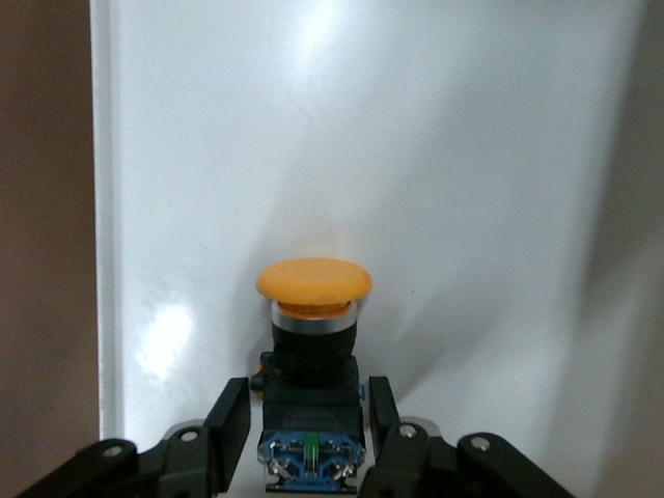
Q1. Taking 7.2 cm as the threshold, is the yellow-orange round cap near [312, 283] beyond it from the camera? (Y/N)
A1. Y

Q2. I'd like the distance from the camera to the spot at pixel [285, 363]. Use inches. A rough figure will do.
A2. Roughly 6 in

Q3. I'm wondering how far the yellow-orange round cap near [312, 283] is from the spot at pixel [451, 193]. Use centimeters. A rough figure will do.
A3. Roughly 7 cm

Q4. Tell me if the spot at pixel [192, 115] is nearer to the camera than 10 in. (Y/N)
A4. Y

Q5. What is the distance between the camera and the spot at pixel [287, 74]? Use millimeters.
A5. Roughly 159 mm

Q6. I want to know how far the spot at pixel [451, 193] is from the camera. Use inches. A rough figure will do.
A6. Roughly 7 in

